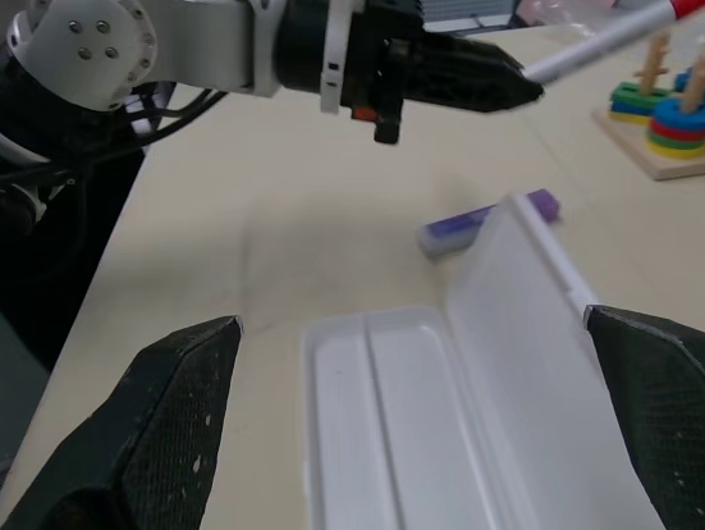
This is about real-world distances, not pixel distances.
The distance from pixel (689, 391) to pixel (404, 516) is 191 mm.
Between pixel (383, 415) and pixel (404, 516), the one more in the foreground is pixel (404, 516).
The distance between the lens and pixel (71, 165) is 276 mm.
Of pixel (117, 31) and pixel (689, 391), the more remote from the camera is pixel (117, 31).
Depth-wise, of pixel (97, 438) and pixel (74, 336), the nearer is pixel (97, 438).
